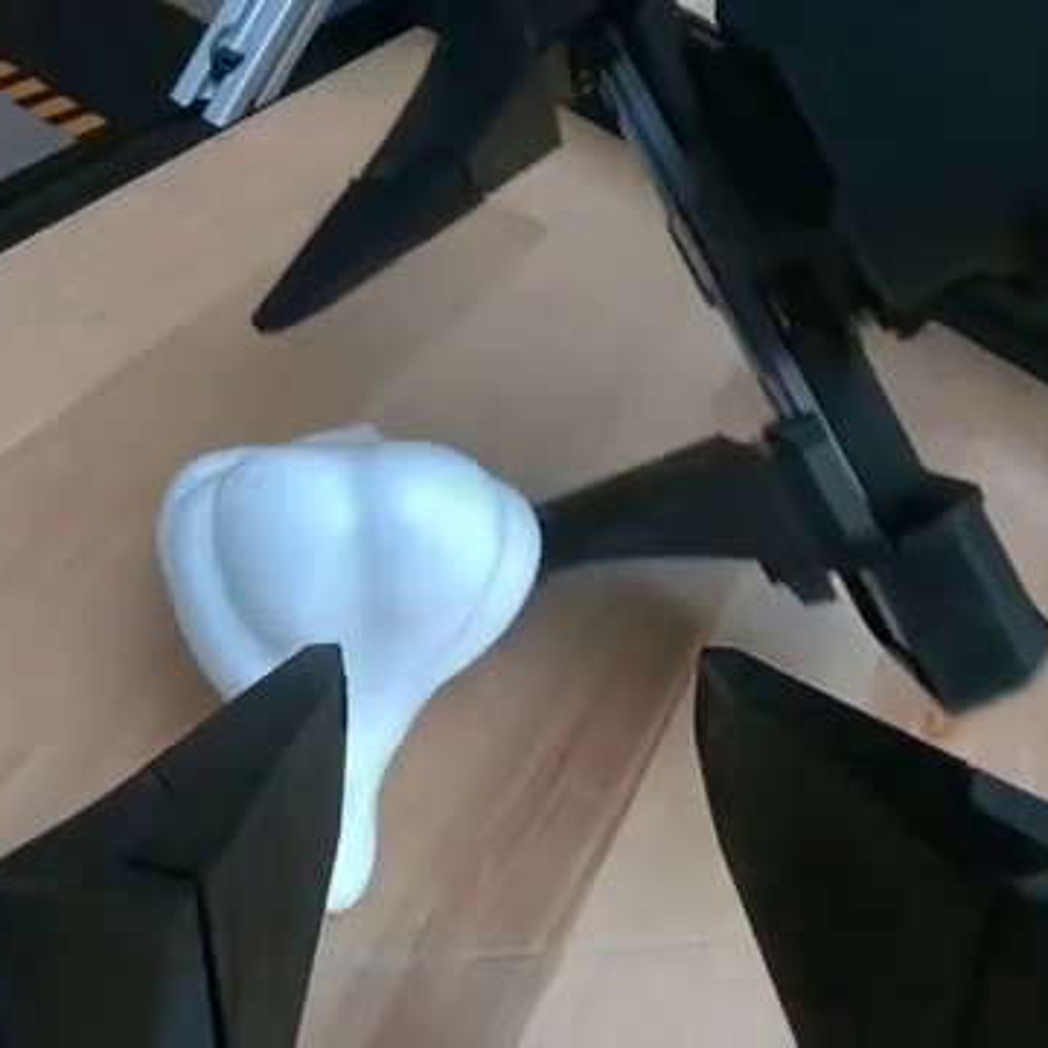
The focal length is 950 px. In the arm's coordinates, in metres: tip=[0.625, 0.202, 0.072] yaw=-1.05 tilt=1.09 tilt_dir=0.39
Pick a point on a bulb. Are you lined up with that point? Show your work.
Bulb: at (344, 554)
Going straight down, the gripper lands at: (401, 892)
Offset right in the picture ≈ -0.020 m
Offset up in the picture ≈ 0.029 m
Picture right, in the arm's axes = (cos(yaw), sin(yaw)) = (cos(-1.05), sin(-1.05)) = (0.498, -0.867)
Picture up, in the arm's axes = (-sin(yaw), cos(yaw)) = (0.867, 0.498)
Move = offset right × picture right + offset up × picture up = -0.020 × (0.498, -0.867) + 0.029 × (0.867, 0.498) = (0.015, 0.032) m
Target = tip + move = (0.625, 0.202) + (0.015, 0.032) = (0.640, 0.234) m
Length of the move = √(0.015² + 0.032²) = 0.035 m
Lined up (within 0.02 m)? 0.035 ≥ 0.02, so no
